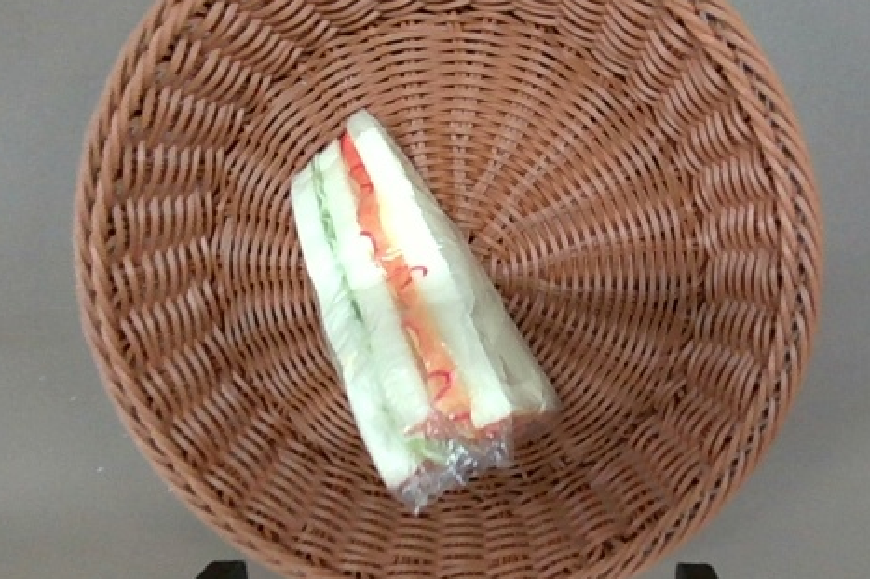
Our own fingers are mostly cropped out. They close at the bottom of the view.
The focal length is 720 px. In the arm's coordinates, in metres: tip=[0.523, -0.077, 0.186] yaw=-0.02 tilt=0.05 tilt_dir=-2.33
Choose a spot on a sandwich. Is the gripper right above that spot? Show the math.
Sandwich: at (408, 317)
Where the gripper would land: (487, 472)
Gap right in the picture ~ -0.027 m
Gap up in the picture ~ 0.045 m
Picture right, in the arm's axes = (cos(yaw), sin(yaw)) = (cos(-0.02), sin(-0.02)) = (1.000, -0.020)
Picture up, in the arm's axes = (-sin(yaw), cos(yaw)) = (0.020, 1.000)
Move = gap right * picture right + gap up * picture up = -0.027 * (1.000, -0.020) + 0.045 * (0.020, 1.000) = (-0.026, 0.046) m
New position = tip + move = (0.523, -0.077) + (-0.026, 0.046) = (0.497, -0.031) m
Distance to move = sqrt((-0.026)**2 + 0.046**2) = 0.053 m
Lined up (within 0.02 m)? 0.053 >= 0.02, so no
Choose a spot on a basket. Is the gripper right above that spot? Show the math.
Basket: at (705, 129)
Where the gripper would land: (487, 472)
Gap right in the picture ~ 0.082 m
Gap up in the picture ~ 0.108 m
Picture right, in the arm's axes = (cos(yaw), sin(yaw)) = (cos(-0.02), sin(-0.02)) = (1.000, -0.020)
Picture up, in the arm's axes = (-sin(yaw), cos(yaw)) = (0.020, 1.000)
Move = gap right * picture right + gap up * picture up = 0.082 * (1.000, -0.020) + 0.108 * (0.020, 1.000) = (0.084, 0.106) m
New position = tip + move = (0.523, -0.077) + (0.084, 0.106) = (0.607, 0.029) m
Distance to move = sqrt(0.084**2 + 0.106**2) = 0.135 m
Lined up (within 0.02 m)? 0.135 >= 0.02, so no
